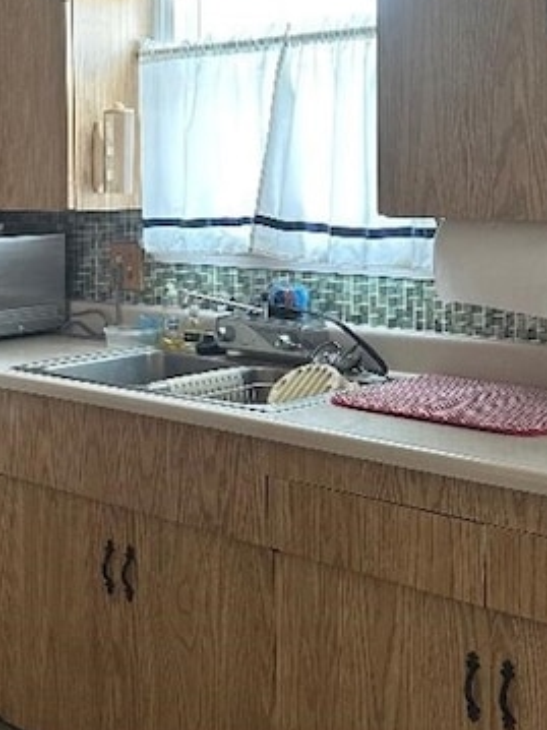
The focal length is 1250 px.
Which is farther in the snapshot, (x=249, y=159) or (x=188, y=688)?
(x=249, y=159)

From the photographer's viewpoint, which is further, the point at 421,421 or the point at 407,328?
the point at 407,328

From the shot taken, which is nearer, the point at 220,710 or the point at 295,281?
the point at 220,710

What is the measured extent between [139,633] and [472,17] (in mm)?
1353

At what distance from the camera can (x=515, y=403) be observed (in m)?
2.30

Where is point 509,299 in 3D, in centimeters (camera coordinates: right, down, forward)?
(42, -12, 229)

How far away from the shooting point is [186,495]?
2.41m

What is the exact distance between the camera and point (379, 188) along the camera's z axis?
237 cm

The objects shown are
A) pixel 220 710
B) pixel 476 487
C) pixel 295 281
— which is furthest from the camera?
pixel 295 281

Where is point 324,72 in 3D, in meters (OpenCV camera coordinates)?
(0.12, -0.66, 2.78)

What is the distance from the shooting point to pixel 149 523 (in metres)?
2.50

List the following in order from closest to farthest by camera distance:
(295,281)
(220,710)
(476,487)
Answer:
(476,487)
(220,710)
(295,281)

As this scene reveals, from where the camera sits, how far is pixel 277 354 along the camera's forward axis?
281 cm

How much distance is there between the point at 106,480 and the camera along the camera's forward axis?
100 inches

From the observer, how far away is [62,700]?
108 inches

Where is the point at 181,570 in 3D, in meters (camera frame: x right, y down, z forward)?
(-0.18, 0.39, 2.46)

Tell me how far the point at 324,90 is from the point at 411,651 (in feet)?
4.15

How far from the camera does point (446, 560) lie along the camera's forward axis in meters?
2.05

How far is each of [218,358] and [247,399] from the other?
0.75 feet

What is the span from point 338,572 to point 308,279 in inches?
35.2

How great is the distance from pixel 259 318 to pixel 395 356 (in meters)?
0.37

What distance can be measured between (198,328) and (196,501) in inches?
27.2

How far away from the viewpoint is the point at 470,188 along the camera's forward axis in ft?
7.34
